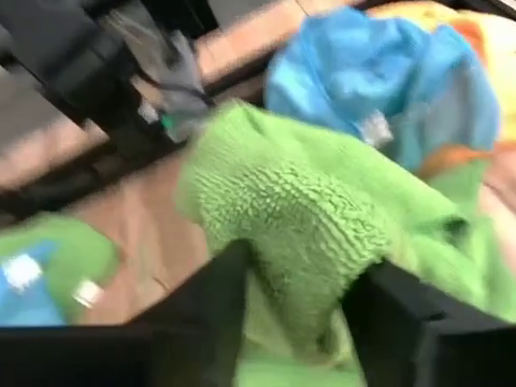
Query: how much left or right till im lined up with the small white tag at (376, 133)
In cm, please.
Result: right by 7.3cm
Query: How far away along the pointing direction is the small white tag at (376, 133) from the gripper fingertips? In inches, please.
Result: ~6.2in
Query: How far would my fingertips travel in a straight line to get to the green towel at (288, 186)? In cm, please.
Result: ~2.7cm
